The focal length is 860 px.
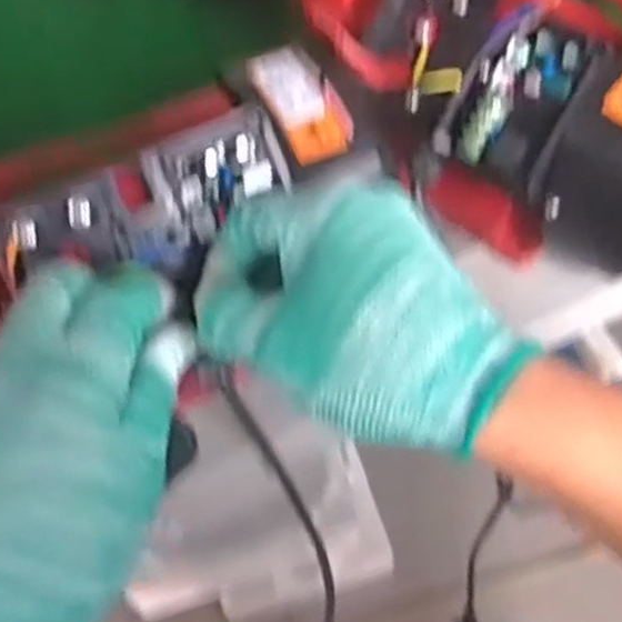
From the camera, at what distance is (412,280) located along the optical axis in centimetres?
29.8

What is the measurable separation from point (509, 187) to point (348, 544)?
0.74 meters

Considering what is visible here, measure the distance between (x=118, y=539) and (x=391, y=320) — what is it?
12.5cm

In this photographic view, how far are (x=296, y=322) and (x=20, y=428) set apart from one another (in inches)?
3.84

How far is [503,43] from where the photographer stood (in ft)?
1.37

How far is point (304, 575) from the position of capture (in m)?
1.07

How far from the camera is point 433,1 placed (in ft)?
1.47

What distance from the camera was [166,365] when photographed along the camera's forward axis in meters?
0.35

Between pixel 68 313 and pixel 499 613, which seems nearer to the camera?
pixel 68 313

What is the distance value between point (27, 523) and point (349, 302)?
5.09 inches

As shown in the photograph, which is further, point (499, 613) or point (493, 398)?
point (499, 613)

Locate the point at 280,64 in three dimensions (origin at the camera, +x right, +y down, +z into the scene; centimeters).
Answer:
(-1.4, -12.1, 41.9)

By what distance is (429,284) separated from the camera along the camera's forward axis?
0.30 m

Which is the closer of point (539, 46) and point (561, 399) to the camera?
point (561, 399)

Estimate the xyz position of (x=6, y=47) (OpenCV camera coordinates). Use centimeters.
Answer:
(-22.7, -20.0, 66.3)

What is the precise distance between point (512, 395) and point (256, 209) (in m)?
0.12

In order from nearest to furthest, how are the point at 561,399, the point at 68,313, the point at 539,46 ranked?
the point at 561,399, the point at 68,313, the point at 539,46

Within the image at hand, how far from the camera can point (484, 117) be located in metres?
0.43

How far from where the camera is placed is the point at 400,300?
295mm

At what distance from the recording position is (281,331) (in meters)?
0.31

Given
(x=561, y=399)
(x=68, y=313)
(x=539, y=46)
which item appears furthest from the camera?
(x=539, y=46)

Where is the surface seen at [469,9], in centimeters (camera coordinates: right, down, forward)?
(8.4, -15.9, 43.8)

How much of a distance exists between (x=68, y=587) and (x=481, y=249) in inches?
12.08
